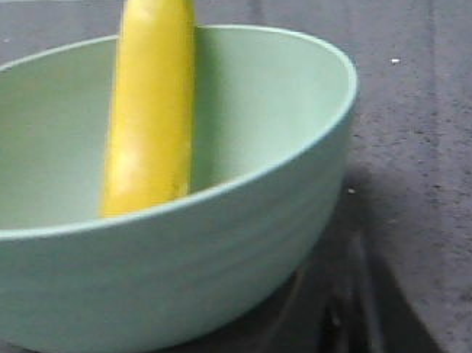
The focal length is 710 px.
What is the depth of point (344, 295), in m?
0.100
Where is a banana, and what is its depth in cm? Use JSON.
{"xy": [148, 150], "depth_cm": 33.6}
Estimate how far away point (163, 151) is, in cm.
33.9
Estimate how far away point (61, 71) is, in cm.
37.8
